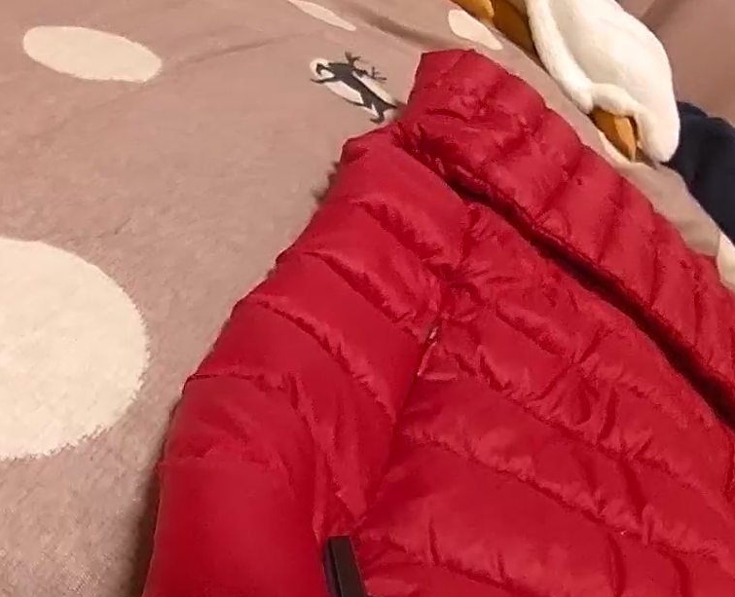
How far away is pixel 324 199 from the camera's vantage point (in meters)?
0.22

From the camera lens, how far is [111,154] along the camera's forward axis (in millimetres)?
191

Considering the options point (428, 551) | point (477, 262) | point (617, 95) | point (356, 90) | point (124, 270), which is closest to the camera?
point (428, 551)

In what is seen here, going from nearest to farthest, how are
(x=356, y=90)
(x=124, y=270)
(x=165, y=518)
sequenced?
(x=165, y=518), (x=124, y=270), (x=356, y=90)

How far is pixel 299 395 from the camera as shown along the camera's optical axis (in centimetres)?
13.1

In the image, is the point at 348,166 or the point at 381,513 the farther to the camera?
the point at 348,166

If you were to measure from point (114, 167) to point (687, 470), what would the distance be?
0.756ft

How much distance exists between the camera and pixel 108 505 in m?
0.11

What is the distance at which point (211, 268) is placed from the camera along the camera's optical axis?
17.5 centimetres

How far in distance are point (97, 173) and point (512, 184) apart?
17.6 centimetres

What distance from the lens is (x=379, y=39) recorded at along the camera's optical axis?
52.3cm

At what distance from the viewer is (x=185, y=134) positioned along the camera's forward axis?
224 millimetres

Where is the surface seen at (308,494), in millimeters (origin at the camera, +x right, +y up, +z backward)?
(-11, -37, -110)

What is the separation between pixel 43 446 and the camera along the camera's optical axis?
10.8cm

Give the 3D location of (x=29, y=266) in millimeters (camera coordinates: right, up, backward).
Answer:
(-86, 11, -138)

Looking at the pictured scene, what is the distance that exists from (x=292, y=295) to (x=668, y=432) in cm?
15.3

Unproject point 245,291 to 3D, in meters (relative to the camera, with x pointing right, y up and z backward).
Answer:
(-0.036, 0.002, -0.176)

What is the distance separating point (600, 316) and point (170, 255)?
0.565ft

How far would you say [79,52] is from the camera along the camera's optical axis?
0.24m

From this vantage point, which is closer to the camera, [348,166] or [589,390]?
[589,390]

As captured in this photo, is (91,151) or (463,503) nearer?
(463,503)

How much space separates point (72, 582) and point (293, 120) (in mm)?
240

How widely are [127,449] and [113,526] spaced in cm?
1.9
